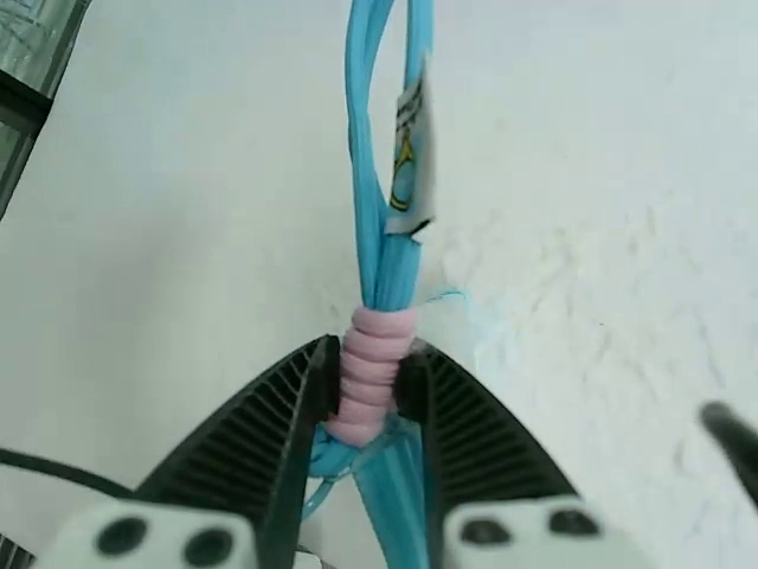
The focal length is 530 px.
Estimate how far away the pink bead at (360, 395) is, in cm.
13.6
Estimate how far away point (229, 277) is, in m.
0.40
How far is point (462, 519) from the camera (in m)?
0.08
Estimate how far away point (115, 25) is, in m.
0.54
